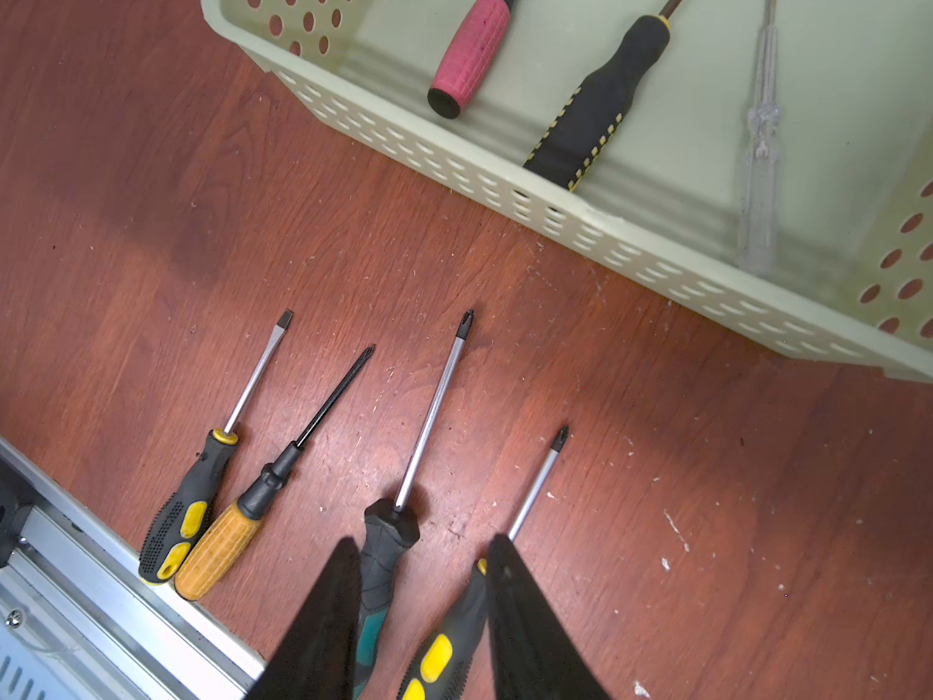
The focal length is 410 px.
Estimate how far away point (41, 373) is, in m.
0.270
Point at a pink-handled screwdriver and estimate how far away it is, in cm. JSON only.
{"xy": [469, 44], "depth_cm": 19.7}
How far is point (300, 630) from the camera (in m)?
0.068
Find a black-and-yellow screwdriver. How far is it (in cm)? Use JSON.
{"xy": [596, 108], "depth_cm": 18.1}
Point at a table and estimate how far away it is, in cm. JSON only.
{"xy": [114, 189], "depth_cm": 26.7}
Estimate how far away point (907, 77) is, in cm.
17.8
